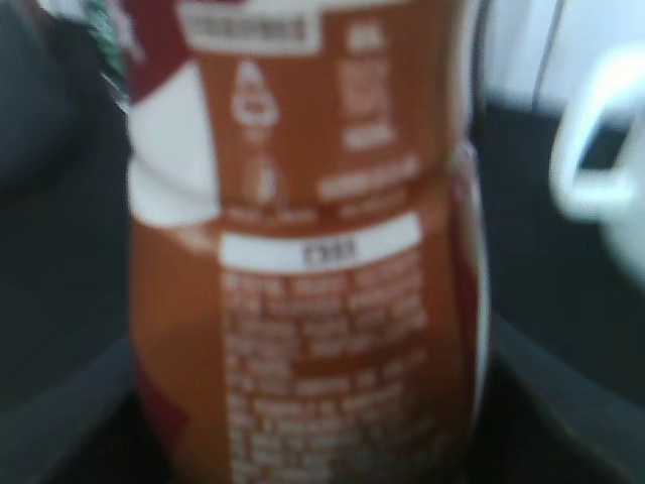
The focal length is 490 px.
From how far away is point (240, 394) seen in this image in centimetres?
6.3

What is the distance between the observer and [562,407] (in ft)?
0.225

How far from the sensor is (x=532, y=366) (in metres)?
0.078

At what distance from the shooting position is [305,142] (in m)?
0.053

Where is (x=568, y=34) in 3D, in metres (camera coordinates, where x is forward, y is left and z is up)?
(0.278, -0.136, 0.105)

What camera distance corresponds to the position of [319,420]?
0.064 meters

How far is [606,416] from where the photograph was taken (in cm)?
6.6

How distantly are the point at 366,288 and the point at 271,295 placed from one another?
1.1cm

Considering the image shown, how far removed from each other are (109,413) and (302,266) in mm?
36

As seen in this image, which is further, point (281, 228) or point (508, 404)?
point (508, 404)

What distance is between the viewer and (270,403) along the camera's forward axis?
0.063 metres

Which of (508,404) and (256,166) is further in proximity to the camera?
(508,404)

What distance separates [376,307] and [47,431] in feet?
0.148

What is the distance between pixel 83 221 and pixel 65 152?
52 mm

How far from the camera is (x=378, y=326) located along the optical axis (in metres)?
0.062

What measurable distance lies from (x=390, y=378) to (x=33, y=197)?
238mm

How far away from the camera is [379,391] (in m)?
0.065

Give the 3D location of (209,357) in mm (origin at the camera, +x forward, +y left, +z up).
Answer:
(62, 14, -17)

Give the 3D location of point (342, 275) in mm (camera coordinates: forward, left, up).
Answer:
(59, -2, -6)

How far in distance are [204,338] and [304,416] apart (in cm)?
1.6
